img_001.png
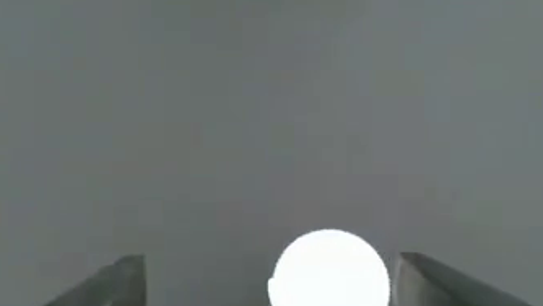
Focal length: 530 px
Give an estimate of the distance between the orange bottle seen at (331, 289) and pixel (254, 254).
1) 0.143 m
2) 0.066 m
2)
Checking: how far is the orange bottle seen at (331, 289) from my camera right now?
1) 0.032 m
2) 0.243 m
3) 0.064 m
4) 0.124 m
4)
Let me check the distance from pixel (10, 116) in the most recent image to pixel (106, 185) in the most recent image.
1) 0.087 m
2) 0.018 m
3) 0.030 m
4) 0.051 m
4)
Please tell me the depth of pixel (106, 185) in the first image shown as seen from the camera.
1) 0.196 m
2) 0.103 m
1)
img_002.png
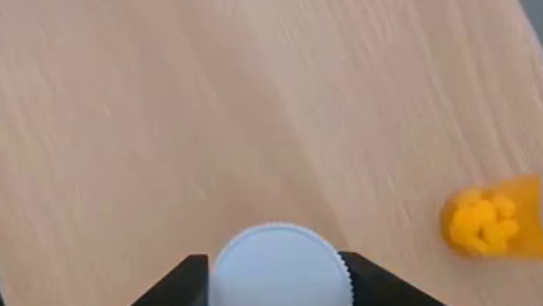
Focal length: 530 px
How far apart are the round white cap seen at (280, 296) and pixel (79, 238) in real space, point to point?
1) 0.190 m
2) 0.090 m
2)
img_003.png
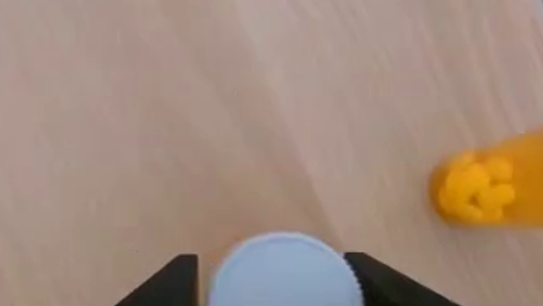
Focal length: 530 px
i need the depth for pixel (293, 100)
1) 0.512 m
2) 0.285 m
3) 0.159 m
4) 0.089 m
3)
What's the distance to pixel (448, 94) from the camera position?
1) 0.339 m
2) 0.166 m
2)
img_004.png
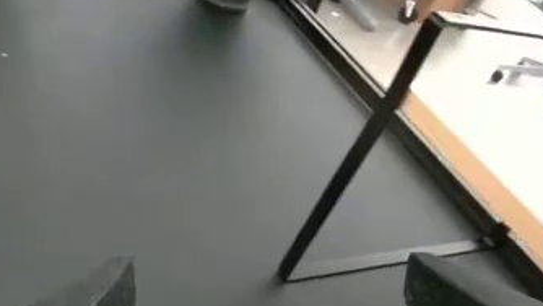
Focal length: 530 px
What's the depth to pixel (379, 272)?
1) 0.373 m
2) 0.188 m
1)
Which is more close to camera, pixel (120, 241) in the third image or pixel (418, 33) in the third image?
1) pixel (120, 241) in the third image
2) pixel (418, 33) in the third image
1)
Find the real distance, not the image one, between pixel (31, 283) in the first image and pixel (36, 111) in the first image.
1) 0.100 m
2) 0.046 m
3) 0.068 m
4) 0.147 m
3)
